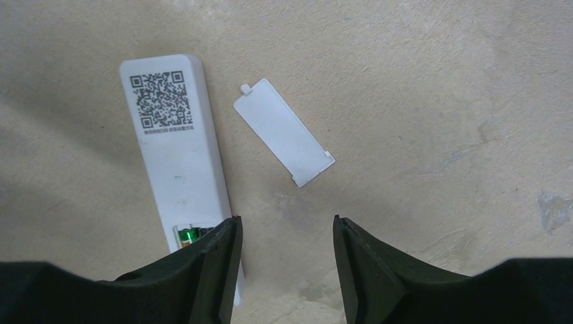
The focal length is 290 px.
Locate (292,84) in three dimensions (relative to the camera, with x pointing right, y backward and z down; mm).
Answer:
(0, -160, -44)

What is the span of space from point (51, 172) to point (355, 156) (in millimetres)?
182

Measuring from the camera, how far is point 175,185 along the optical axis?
0.509 feet

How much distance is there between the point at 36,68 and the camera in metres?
0.154

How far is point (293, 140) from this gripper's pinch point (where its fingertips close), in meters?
0.046

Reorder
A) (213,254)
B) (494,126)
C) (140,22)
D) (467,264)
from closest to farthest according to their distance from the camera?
(213,254) → (140,22) → (494,126) → (467,264)

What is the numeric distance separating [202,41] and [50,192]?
133mm

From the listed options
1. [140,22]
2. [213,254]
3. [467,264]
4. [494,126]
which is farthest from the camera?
[467,264]

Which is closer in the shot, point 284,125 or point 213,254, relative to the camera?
point 213,254

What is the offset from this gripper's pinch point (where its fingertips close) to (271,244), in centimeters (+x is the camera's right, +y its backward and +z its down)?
(-1.1, -4.5, 2.6)

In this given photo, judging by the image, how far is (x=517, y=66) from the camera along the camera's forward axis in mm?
159

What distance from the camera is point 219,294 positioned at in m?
0.105

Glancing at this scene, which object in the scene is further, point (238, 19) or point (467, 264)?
point (467, 264)

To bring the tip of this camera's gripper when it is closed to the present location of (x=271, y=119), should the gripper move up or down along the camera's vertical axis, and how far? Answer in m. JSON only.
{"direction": "up", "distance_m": 0.053}

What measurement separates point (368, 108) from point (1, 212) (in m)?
0.234

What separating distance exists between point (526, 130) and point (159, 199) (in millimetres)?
214

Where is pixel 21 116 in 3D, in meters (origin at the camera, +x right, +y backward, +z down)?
(-0.152, -0.162, -0.028)

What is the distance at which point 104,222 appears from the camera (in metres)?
0.185

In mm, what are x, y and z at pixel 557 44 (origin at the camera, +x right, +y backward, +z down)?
(142, -156, -65)

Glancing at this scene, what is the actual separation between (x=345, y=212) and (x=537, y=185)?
4.81 inches

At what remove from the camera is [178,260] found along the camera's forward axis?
8.7 cm

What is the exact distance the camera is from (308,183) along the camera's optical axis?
0.180 meters

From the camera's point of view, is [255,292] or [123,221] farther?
[255,292]

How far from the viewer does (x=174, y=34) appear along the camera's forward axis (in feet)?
0.493

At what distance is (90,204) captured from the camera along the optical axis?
18.1cm

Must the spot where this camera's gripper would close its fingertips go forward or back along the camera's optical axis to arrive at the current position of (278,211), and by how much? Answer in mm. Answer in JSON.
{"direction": "forward", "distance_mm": 37}

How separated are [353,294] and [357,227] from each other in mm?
28
